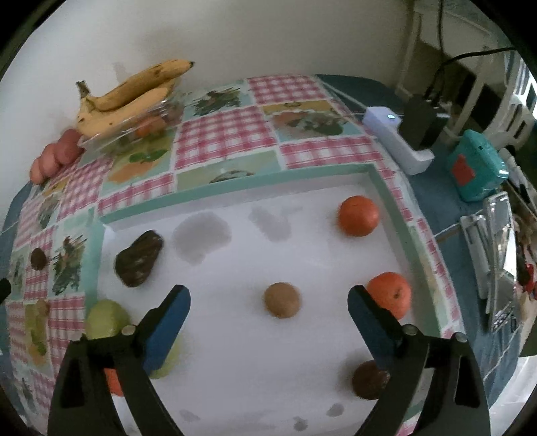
Q1. If a robot wrongly reported which side of the small tan round fruit @ (282, 297) the dark brown round fruit @ (370, 380) is on, what did it report, left or right?
A1. left

Q2. Facing the camera, which way do I nudge the dark brown round fruit @ (370, 380) so it gets nearer the small tan round fruit @ (282, 297), my right or left?
A2. right

